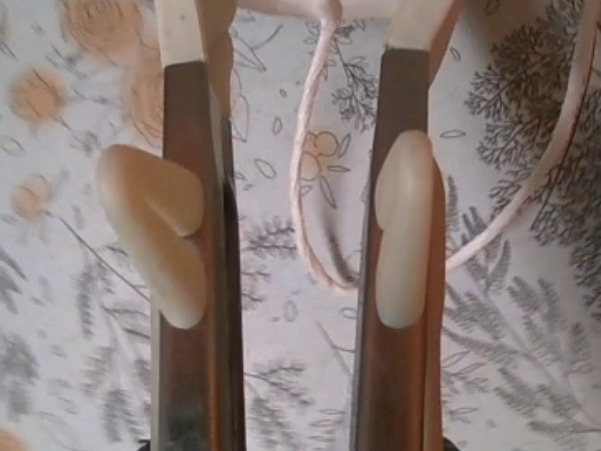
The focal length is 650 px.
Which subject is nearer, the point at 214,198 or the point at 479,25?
the point at 214,198

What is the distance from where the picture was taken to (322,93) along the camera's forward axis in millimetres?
217

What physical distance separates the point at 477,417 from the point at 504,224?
0.211 feet

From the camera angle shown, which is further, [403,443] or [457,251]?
[457,251]

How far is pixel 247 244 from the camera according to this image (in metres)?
0.22

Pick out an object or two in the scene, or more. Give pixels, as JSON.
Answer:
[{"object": "thin white cord handle", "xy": [298, 166]}]

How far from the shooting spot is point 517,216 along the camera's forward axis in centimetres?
20.8

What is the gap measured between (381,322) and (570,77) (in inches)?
6.13

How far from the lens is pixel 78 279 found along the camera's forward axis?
235mm

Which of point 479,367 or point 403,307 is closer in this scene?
point 403,307

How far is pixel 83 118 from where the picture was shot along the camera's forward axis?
0.759 ft

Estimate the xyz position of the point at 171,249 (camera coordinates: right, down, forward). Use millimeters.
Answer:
(-16, 3, 79)

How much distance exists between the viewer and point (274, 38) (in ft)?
0.72

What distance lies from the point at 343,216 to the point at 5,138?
0.422 ft

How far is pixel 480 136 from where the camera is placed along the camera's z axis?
8.24 inches

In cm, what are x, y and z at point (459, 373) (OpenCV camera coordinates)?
(5.3, 4.9, 21.4)

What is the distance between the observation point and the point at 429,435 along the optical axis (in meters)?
0.08

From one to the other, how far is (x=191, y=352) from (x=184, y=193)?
2.0cm
